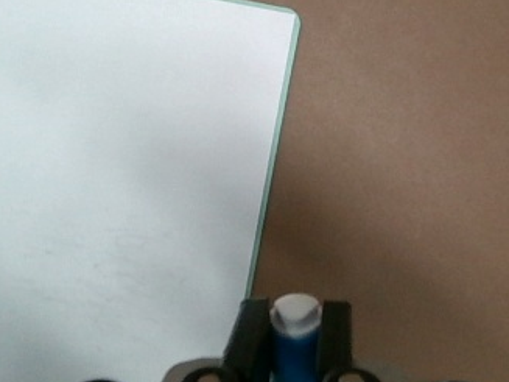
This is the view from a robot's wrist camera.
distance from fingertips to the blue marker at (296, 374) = 16 mm.
